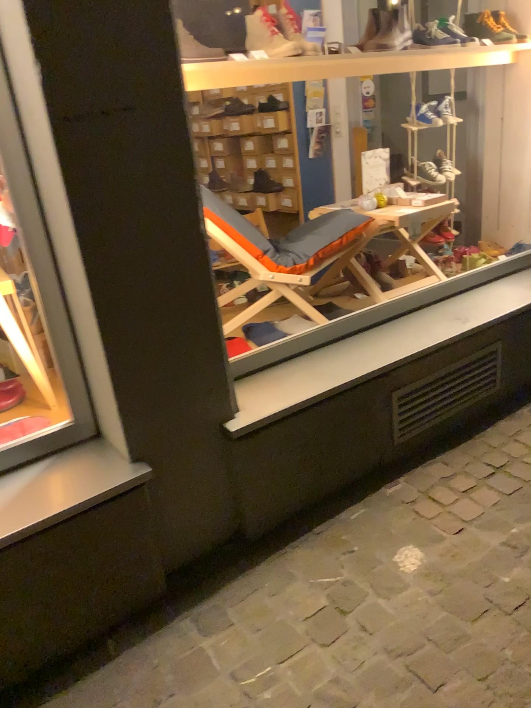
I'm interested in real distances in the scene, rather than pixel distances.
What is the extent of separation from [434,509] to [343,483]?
1.06 ft

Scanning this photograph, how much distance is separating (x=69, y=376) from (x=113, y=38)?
2.93 feet

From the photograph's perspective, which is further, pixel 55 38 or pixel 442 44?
pixel 442 44

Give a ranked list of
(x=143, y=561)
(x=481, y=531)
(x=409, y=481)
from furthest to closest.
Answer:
(x=409, y=481) > (x=481, y=531) > (x=143, y=561)

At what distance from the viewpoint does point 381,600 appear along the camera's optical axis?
1.64 m

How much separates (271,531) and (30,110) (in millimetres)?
1408

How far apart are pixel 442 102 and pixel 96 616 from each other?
2.82 m

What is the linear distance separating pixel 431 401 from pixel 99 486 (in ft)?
4.34

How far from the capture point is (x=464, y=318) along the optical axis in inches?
93.2

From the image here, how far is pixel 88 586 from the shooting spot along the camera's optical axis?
1593 millimetres

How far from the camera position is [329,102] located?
379 cm

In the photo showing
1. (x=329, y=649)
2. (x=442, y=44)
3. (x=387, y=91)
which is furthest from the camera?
(x=387, y=91)

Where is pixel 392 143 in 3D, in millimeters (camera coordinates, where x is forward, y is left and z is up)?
(3619, -794, 1251)

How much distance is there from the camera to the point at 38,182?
1.43m

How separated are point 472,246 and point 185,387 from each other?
2198mm

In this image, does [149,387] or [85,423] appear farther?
[85,423]

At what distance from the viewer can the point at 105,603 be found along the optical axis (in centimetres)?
164

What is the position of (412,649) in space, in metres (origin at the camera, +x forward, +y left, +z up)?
(1.49, -0.38, -0.77)

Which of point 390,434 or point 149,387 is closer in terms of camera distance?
point 149,387

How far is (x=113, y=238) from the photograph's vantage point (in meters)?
1.45

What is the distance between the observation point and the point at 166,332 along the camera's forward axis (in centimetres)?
160

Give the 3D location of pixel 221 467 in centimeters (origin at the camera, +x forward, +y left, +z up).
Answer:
(183, 13, -38)

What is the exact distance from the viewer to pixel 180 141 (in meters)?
1.48
